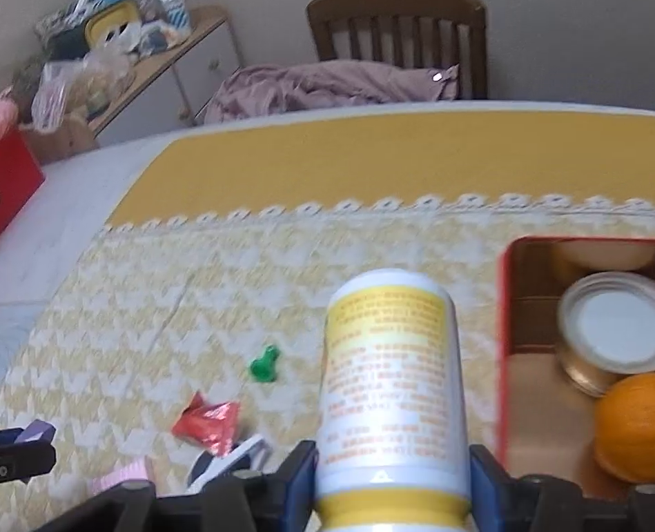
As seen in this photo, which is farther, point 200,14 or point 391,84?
point 200,14

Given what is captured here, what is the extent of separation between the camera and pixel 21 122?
70.7 centimetres

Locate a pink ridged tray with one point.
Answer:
[120, 475]

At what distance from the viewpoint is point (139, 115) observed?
873 mm

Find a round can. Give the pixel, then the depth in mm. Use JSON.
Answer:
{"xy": [620, 326], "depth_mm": 256}

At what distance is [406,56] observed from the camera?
3.724ft

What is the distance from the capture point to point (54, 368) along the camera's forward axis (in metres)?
0.395

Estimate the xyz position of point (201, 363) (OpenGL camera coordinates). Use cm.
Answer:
(-9.1, -6.7, -35.7)

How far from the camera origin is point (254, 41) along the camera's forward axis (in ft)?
4.035

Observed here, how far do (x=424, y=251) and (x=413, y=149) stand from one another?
0.151m

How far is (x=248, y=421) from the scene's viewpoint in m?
0.310

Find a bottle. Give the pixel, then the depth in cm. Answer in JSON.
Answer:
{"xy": [389, 375], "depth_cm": 12.6}

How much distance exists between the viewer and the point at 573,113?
1.606 feet

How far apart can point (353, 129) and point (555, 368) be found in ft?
1.182

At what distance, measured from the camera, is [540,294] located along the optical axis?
304 millimetres

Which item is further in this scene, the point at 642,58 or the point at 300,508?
the point at 642,58

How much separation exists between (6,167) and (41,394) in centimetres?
44.8

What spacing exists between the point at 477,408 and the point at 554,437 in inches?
1.90

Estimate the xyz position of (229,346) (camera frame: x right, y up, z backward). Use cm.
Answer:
(-7.1, -5.6, -36.2)

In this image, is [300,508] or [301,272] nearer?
[300,508]
